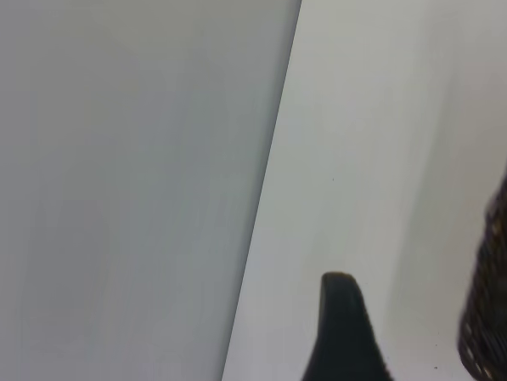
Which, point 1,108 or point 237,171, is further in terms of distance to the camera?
point 237,171

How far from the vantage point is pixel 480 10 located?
1.723ft

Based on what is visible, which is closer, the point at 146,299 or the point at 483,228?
the point at 483,228

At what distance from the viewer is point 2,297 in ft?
1.756

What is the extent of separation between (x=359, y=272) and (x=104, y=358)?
1.047 ft

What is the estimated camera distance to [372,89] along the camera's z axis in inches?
23.33

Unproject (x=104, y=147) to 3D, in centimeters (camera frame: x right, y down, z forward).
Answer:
(-16.3, -4.7, 56.9)

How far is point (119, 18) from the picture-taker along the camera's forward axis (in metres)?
0.551

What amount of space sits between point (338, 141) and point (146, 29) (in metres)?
0.250

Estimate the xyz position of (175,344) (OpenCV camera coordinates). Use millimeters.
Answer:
(-103, 203, 690)

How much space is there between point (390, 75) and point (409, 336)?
0.281 metres

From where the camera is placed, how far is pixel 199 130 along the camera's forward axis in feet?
2.111

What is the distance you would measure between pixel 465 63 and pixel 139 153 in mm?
360

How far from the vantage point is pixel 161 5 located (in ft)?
1.897

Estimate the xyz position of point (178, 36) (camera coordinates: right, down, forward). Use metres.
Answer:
(-0.086, -0.176, 0.600)

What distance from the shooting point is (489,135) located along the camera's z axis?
1.652 feet

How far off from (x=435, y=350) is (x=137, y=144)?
38.4cm

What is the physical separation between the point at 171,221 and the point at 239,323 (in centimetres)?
16.0

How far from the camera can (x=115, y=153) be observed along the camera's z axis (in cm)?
58.0

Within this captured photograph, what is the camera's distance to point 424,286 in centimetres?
53.2
